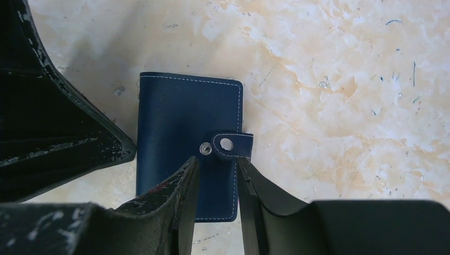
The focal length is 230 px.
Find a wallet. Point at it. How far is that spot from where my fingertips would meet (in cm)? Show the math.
Where the fingertips would meet: at (219, 160), depth: about 14.9 cm
Wallet: at (189, 123), depth: about 16.5 cm
Forward = object depth - fingertip depth = 16.5 - 14.9 = 1.6 cm
Right of the fingertips: about -2.2 cm
Down from the fingertips: about -2.4 cm
Straight-line distance = sqrt(forward^2 + right^2 + down^2) = sqrt(1.6^2 + (-2.2)^2 + (-2.4)^2) = 3.6 cm
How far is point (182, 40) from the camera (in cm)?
18.2
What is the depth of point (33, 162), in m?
0.11
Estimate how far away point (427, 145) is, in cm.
22.7
